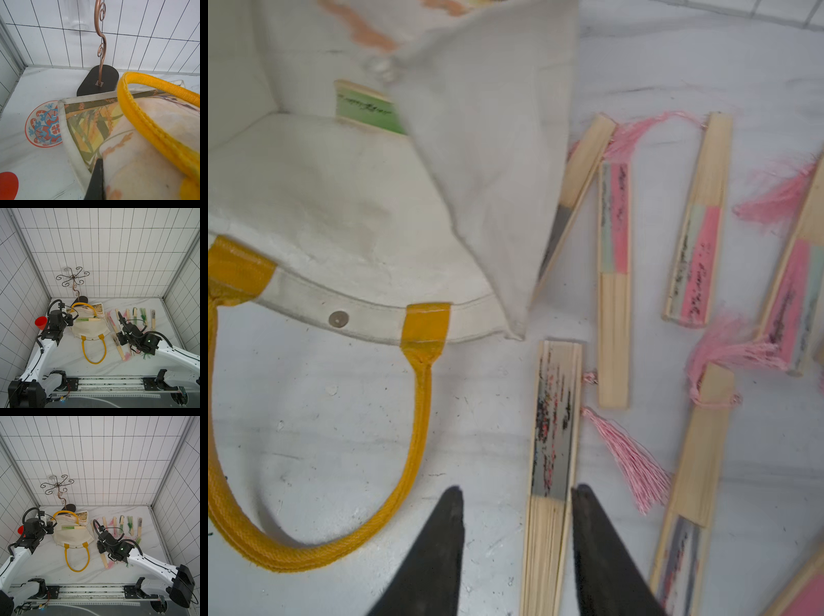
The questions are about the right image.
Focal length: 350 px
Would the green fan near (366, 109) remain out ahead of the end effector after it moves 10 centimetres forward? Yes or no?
yes
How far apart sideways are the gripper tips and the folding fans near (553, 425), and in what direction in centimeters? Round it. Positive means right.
2
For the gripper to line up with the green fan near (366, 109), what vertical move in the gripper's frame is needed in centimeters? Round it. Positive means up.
10
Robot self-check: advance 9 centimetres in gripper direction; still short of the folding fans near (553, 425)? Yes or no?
yes
